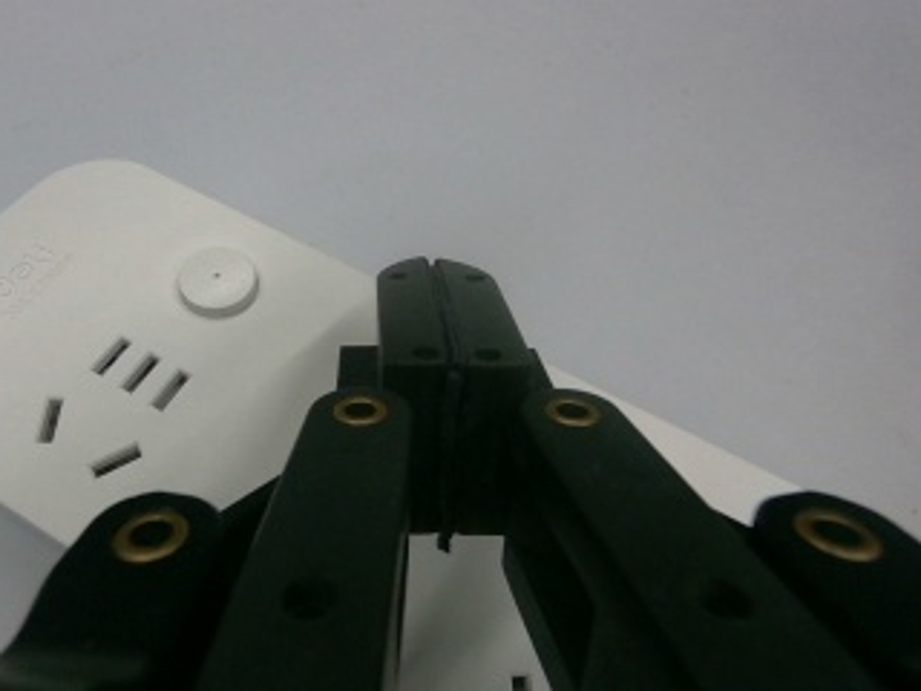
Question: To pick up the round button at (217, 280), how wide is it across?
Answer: 0.6in

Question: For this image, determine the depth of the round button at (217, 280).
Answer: 4.5in

